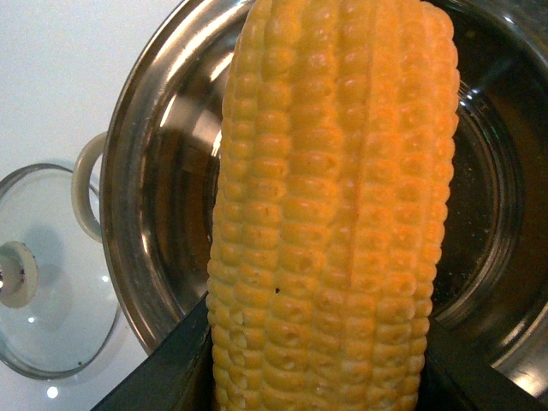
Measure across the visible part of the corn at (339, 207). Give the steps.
True size: about 4.6 cm
Edge pixels: (217, 196), (446, 217)
Apparent size = sqrt((446 - 217)^2 + (217 - 196)^2) = 230 px
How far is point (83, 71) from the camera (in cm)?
36.3
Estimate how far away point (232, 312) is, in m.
0.07
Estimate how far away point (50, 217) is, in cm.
37.3
